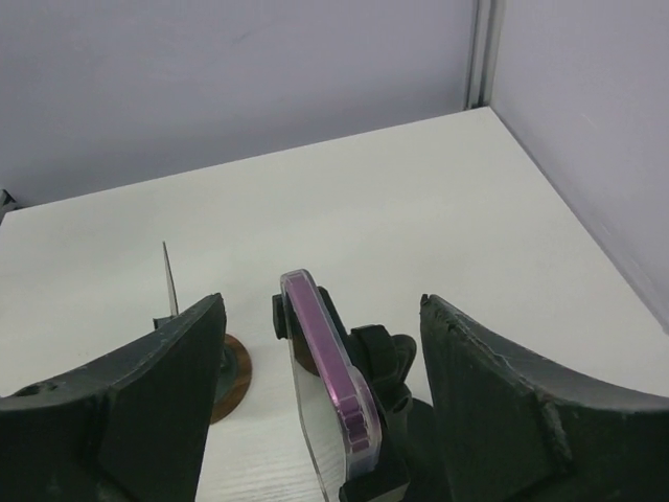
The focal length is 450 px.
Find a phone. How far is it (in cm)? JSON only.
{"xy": [337, 405], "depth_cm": 13.9}
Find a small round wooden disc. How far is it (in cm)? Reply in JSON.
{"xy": [226, 405], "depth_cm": 39.6}
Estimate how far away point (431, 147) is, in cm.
59.5
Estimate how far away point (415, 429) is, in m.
0.352
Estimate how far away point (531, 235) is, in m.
0.479
